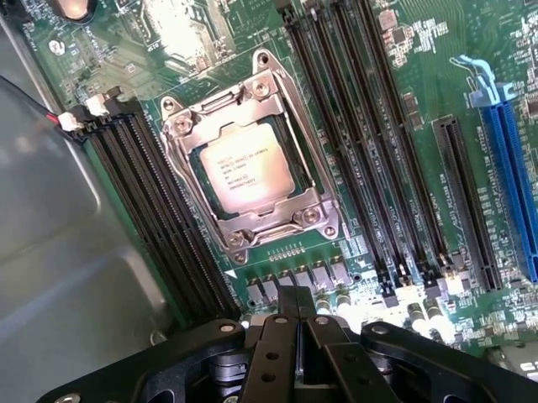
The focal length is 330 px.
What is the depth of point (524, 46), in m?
0.14
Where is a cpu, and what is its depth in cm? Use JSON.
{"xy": [245, 172], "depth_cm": 17.3}
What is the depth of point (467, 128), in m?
0.15
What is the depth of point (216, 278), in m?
0.20
